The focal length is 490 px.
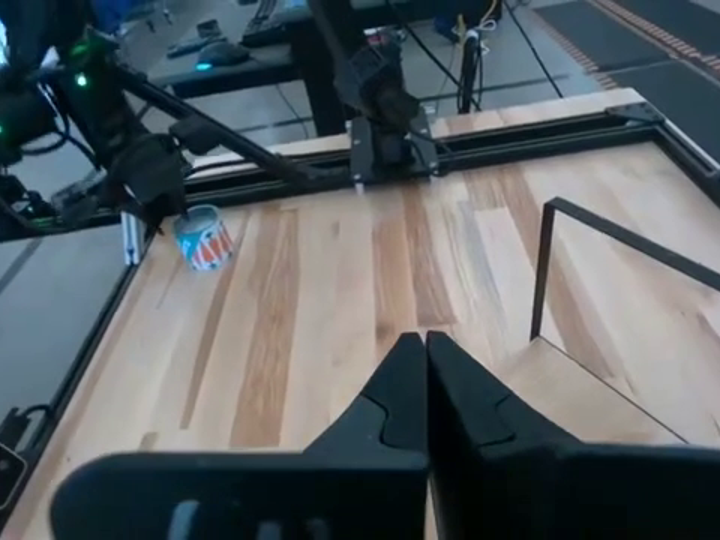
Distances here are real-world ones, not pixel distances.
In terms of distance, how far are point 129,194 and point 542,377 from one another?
45.4cm

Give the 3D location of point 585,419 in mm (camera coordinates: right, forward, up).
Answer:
(162, 346, -107)

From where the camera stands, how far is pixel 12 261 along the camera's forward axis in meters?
2.48

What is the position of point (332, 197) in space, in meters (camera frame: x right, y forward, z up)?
(-0.041, 0.721, 0.107)

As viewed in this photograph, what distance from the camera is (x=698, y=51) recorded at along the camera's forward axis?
3.29 m

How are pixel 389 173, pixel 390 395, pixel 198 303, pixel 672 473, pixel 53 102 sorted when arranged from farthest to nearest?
pixel 389 173, pixel 198 303, pixel 53 102, pixel 390 395, pixel 672 473

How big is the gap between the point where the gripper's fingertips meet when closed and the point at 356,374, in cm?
36.7

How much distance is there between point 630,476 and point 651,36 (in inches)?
180.53

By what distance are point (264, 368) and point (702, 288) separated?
1.450ft

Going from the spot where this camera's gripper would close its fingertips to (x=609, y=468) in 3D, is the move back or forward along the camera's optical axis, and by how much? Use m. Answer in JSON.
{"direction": "back", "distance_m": 0.073}

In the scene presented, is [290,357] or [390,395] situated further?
[290,357]

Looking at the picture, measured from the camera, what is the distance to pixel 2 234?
0.77 meters

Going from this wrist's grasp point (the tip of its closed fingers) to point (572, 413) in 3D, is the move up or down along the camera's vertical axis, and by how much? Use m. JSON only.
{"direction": "down", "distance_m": 0.085}

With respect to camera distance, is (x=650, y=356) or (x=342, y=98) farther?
(x=342, y=98)

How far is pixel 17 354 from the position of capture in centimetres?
191.1

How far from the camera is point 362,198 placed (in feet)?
2.32

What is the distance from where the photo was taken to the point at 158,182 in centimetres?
51.9

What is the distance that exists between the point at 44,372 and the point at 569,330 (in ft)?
6.38

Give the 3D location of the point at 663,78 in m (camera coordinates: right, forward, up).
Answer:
(1.937, 3.064, 1.221)

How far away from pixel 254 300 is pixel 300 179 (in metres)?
0.24

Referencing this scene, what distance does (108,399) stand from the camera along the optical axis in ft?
1.62

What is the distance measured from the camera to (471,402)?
0.07m

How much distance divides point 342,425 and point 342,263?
0.53 m

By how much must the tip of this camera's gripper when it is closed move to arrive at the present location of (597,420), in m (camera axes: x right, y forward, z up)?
(0.157, 0.234, -0.088)

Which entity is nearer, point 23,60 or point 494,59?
point 23,60

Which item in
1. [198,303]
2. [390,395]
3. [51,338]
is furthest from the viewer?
[51,338]

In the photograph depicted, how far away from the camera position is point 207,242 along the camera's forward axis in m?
0.61
